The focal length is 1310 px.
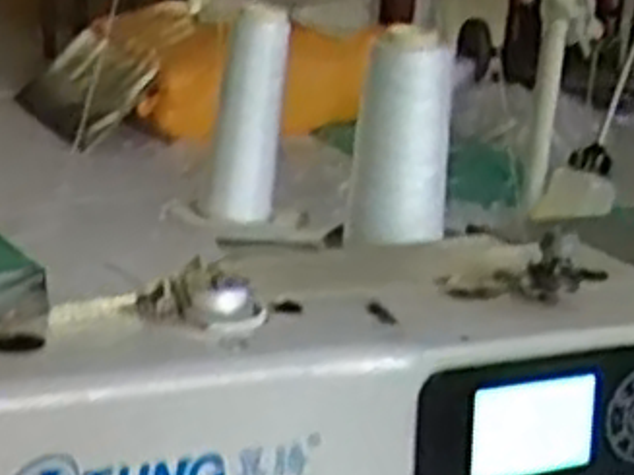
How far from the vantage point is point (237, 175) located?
105.0 centimetres

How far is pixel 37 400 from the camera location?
0.465 m

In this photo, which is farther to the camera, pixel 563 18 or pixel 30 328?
pixel 563 18

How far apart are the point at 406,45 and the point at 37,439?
56.4 centimetres

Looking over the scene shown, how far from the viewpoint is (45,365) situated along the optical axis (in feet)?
1.586

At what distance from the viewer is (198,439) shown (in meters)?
0.498

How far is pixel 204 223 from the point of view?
1.073m

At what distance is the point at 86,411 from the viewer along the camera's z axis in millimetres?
470

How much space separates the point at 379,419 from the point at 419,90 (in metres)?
0.486

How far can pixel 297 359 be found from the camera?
515 millimetres

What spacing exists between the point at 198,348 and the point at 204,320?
0.057 feet

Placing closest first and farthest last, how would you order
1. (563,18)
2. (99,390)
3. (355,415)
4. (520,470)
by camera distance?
(99,390) → (355,415) → (520,470) → (563,18)

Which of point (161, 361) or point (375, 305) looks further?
point (375, 305)

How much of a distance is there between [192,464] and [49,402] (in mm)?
64

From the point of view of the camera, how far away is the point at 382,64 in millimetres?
969

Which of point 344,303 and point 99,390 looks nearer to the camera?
point 99,390

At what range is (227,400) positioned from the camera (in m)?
0.500

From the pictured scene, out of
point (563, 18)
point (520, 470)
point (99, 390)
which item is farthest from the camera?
point (563, 18)

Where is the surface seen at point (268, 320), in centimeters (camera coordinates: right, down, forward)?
(-2.0, 3.4, 53.5)

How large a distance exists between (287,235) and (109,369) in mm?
568

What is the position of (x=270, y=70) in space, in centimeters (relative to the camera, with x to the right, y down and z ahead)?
(-3.6, -12.9, 102.2)

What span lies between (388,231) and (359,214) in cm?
2.7

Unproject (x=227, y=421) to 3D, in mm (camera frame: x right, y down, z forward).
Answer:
(-34, 71, 503)
